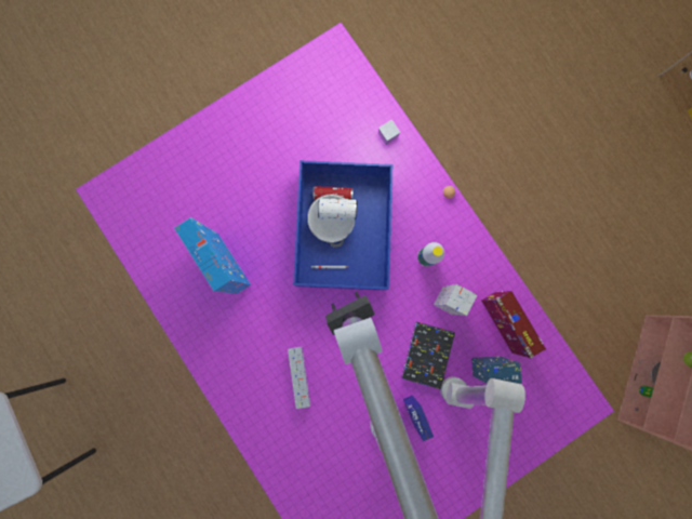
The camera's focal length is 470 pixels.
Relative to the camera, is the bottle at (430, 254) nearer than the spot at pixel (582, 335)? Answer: yep
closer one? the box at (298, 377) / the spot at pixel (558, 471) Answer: The box at (298, 377) is nearer.
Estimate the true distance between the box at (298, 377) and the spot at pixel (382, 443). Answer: That's roughly 2.1 ft.
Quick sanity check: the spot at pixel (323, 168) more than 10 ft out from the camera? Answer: nope
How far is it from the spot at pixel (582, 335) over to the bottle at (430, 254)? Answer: Straight line: 4.6 ft.
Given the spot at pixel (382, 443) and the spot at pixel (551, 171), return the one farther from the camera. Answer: the spot at pixel (551, 171)
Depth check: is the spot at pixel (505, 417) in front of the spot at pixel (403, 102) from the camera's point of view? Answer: yep
